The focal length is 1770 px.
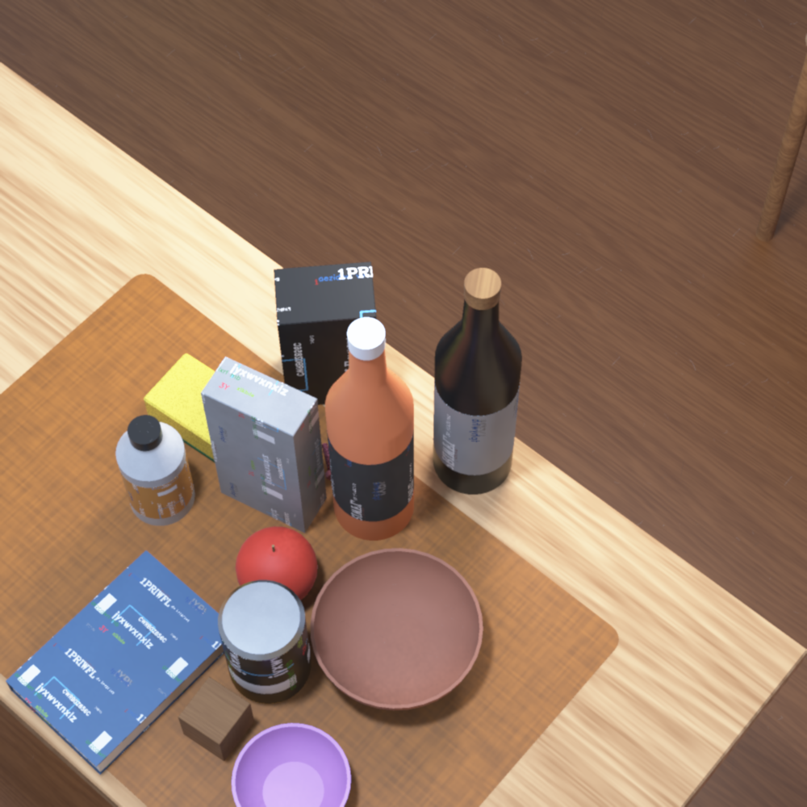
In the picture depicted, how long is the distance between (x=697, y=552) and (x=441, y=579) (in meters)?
0.976

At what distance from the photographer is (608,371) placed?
2.652 meters

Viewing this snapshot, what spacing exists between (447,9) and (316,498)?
1578 mm

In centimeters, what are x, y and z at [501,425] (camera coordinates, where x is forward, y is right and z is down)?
(157.7, 8.7, 2.0)

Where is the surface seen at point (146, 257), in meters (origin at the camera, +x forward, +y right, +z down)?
(1.818, -0.264, -0.151)

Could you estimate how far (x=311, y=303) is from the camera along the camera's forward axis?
160.8cm

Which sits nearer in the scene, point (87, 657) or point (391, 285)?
point (87, 657)

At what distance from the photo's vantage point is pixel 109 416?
1723 millimetres

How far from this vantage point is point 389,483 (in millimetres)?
1562

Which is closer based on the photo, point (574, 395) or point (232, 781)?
point (232, 781)

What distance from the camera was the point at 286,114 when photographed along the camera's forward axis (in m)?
2.904

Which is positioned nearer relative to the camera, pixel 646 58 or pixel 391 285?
pixel 391 285

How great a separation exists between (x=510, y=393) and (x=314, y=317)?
0.647 ft

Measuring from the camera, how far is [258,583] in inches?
59.53

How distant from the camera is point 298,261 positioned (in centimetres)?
275.6

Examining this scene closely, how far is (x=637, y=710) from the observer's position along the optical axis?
156.8cm

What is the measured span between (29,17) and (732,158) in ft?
3.963
